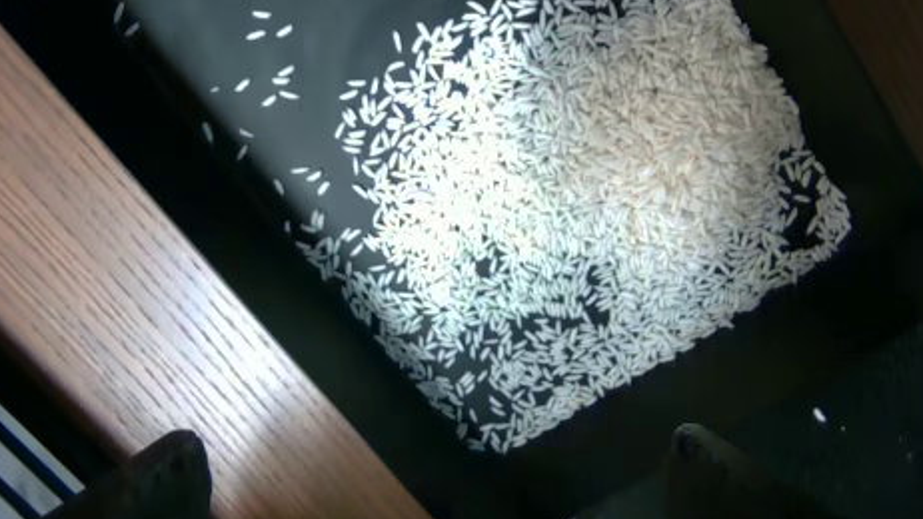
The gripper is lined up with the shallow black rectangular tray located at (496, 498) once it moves 24 millimeters to the right and 127 millimeters down.
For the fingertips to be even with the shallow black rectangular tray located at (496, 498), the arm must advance 107 millimeters.
